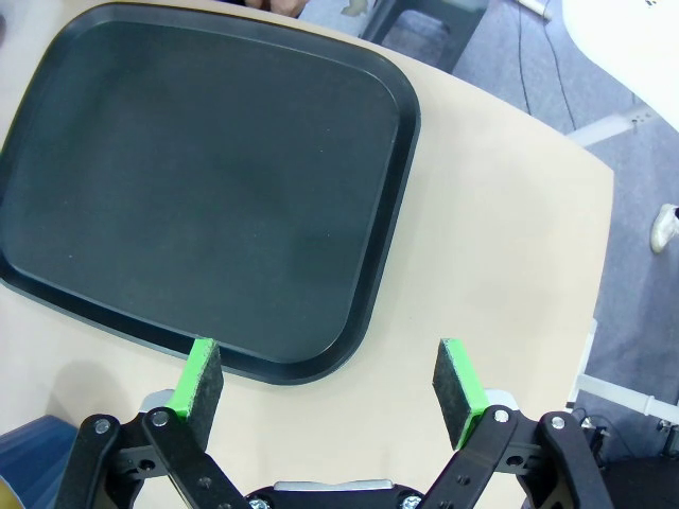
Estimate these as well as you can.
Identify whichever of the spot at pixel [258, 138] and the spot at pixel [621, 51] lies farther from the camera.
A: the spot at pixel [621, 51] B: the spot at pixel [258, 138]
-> A
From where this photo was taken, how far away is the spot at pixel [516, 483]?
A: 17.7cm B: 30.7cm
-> B
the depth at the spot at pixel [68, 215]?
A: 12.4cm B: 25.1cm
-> B
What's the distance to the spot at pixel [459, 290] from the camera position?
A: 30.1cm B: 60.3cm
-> A
